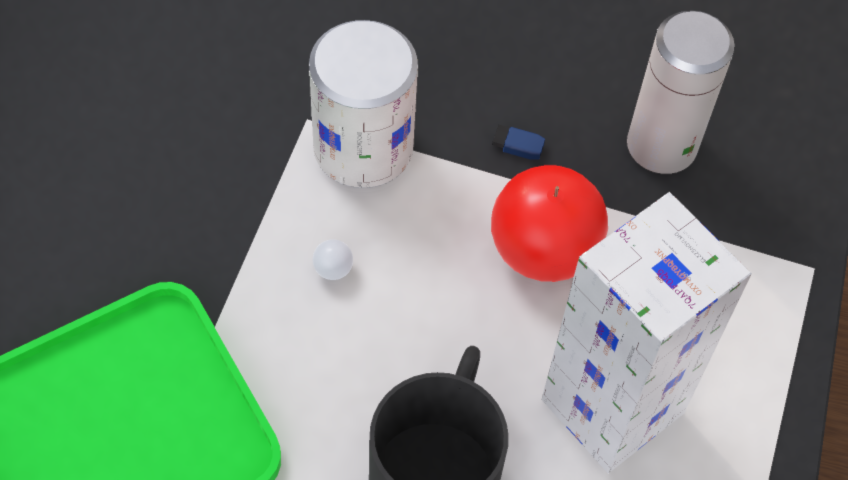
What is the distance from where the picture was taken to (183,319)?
3.353ft

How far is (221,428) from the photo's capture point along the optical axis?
983 mm

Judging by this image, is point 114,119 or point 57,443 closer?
point 57,443

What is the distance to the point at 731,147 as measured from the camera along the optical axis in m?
1.11

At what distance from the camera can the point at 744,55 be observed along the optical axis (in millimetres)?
1159

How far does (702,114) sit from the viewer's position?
1035 mm

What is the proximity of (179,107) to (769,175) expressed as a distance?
0.45m

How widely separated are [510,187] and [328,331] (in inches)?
6.32

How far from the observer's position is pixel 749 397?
1012 mm

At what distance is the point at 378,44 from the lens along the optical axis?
3.321 feet

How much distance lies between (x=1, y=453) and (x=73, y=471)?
0.163ft

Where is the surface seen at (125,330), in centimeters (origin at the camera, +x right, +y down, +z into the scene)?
(-20.5, 6.2, 101.6)

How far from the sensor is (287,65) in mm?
1137

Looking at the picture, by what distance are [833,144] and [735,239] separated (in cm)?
11.9

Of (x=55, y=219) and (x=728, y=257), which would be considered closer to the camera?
(x=728, y=257)

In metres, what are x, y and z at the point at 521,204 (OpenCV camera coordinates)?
(0.066, -0.024, 1.000)

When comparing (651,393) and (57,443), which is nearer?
(651,393)
